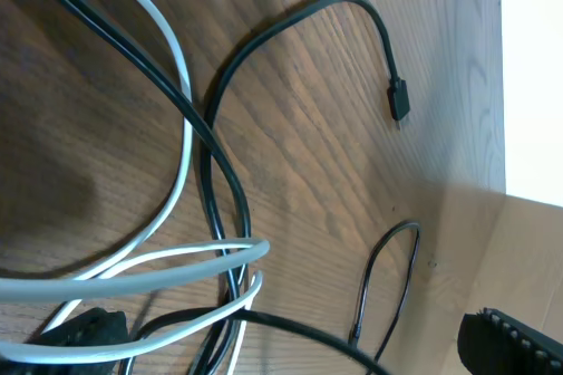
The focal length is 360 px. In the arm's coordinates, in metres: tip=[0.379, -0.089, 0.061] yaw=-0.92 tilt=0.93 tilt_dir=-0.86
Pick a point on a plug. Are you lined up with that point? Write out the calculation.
Plug: pixel (398, 98)
Spot straight below the gripper: (140, 245)
Gap right in the picture ≈ 0.201 m
Gap up in the picture ≈ 0.034 m
Picture right, in the arm's axes = (cos(yaw), sin(yaw)) = (cos(-0.92), sin(-0.92)) = (0.606, -0.796)
Picture up, in the arm's axes = (-sin(yaw), cos(yaw)) = (0.796, 0.606)
Move = gap right * picture right + gap up * picture up = 0.201 * (0.606, -0.796) + 0.034 * (0.796, 0.606) = (0.149, -0.139) m
New position = tip + move = (0.379, -0.089) + (0.149, -0.139) = (0.528, -0.228) m
Length of the move = sqrt(0.149^2 + (-0.139)^2) = 0.204 m
Lined up (within 0.02 m)? 0.204 >= 0.02, so no
